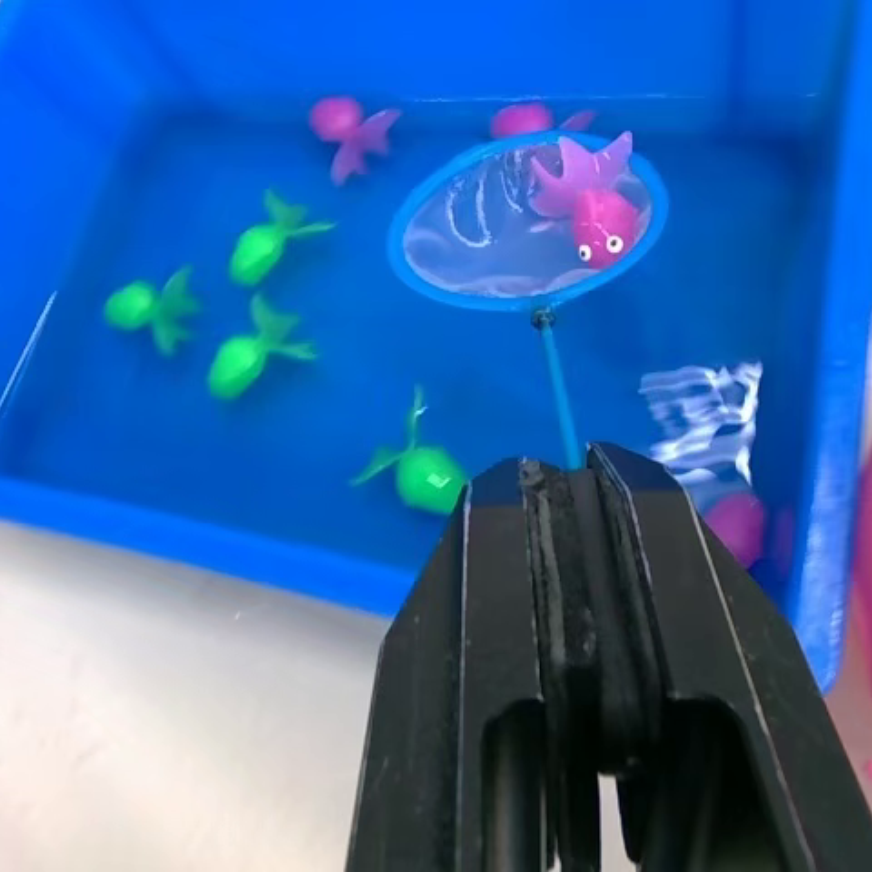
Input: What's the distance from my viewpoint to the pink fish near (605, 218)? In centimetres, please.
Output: 19.3cm.
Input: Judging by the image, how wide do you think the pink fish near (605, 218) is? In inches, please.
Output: 0.7in.
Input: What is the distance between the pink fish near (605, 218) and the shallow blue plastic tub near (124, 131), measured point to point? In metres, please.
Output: 0.216m.
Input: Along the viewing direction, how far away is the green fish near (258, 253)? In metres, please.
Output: 0.251m.
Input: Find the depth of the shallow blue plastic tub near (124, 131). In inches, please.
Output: 11.2in.
